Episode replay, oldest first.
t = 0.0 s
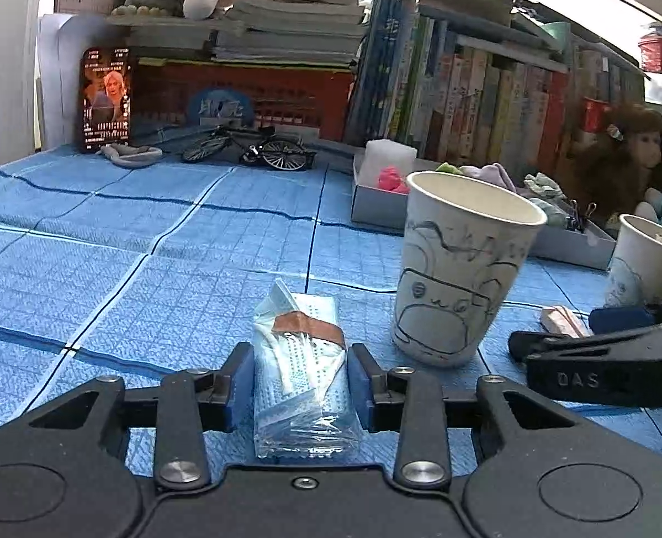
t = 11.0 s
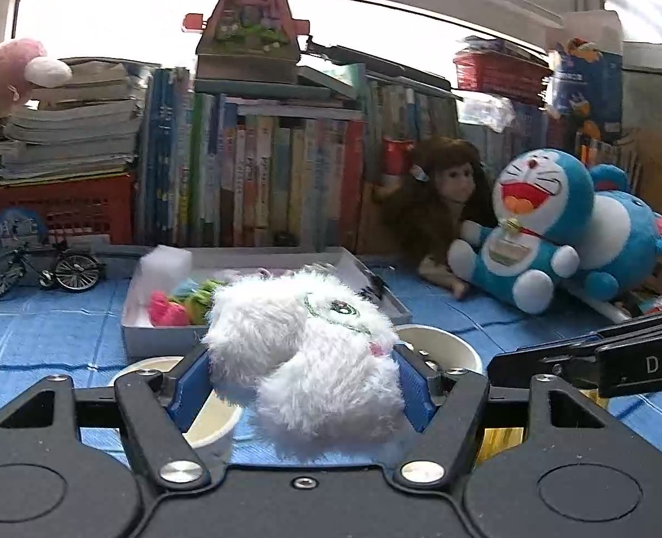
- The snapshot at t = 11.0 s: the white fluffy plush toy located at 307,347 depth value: 14.2 cm
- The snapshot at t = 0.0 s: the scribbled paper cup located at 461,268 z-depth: 18.8 cm
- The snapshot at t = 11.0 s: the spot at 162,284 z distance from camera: 43.4 cm
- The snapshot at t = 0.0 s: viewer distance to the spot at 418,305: 21.0 cm
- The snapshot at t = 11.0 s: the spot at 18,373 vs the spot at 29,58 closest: the spot at 18,373
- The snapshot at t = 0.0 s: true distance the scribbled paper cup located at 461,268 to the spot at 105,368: 17.4 cm
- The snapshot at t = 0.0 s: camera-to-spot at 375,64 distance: 56.2 cm
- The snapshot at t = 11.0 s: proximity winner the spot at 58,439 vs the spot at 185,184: the spot at 58,439
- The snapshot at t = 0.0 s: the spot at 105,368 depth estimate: 16.7 cm
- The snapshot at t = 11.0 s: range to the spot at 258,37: 61.0 cm
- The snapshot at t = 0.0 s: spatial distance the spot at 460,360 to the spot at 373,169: 28.9 cm
